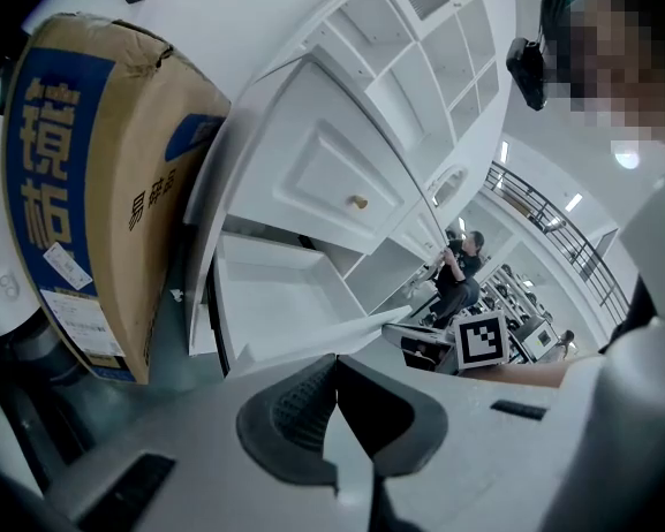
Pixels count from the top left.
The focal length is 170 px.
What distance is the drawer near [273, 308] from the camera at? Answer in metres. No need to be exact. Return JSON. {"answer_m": 0.39}
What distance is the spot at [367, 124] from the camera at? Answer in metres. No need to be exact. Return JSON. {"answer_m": 0.21}
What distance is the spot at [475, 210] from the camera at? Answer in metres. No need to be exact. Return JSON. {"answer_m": 3.54}
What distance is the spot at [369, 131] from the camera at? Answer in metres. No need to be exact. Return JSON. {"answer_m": 0.22}
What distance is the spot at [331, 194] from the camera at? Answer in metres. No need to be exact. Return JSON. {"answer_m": 0.28}
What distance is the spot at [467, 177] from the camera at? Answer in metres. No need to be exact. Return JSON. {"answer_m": 1.56}
